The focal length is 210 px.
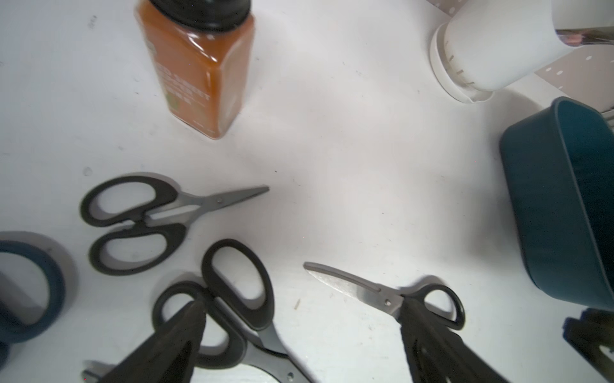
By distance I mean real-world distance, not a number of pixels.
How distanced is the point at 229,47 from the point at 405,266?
223 mm

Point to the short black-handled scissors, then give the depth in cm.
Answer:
(352, 286), 18.8 cm

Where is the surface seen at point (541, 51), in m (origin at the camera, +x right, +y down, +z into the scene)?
(0.244, -0.131, 0.220)

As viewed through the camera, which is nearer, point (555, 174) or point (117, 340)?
point (117, 340)

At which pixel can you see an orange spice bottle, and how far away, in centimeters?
(200, 73), 11.0 centimeters

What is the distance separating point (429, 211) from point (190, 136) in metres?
0.249

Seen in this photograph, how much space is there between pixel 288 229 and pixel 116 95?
15.8 cm

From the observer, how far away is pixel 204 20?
0.089 m

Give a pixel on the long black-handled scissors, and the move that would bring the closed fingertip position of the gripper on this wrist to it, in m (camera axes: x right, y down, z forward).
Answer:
(236, 247), offset (-0.049, -0.009, 0.062)

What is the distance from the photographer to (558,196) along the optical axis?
24.6cm

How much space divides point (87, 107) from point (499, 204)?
1.450ft

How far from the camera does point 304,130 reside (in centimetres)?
20.6

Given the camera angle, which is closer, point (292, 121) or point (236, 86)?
point (236, 86)

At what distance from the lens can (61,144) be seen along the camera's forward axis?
0.140 metres

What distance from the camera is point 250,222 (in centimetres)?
17.0

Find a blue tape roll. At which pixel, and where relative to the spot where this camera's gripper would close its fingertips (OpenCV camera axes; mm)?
(49, 281), offset (-140, -2, 23)

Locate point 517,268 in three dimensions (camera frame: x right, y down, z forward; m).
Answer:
(0.272, 0.097, 0.273)

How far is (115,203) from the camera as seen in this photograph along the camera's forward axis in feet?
0.469

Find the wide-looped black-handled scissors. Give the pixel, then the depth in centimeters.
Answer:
(213,201), 16.3 centimeters

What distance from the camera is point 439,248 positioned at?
0.234 metres

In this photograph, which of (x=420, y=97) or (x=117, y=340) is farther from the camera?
(x=420, y=97)

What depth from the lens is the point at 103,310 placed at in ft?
0.424
